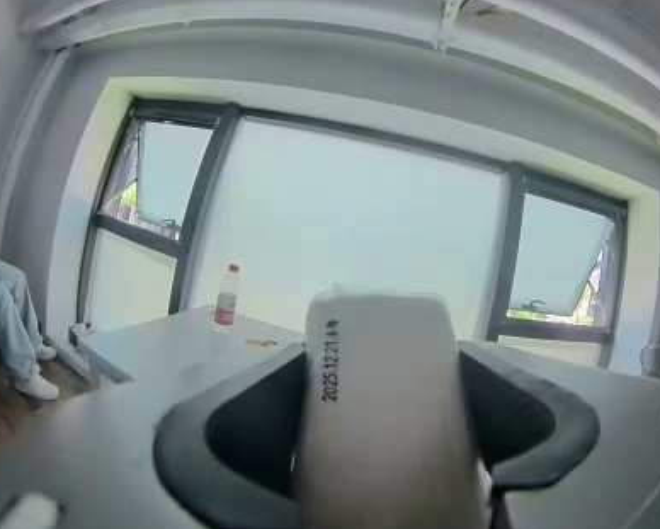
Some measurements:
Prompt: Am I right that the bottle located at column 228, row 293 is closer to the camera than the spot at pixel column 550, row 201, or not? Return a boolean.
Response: True

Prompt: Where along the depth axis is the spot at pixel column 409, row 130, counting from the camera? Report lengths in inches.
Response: 43.8

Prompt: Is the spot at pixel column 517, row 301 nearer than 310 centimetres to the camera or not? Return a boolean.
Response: True

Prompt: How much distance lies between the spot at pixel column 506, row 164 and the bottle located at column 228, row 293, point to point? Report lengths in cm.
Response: 144.0

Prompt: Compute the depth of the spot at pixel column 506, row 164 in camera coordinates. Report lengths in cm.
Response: 111.1

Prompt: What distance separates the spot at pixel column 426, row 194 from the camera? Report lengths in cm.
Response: 126.6

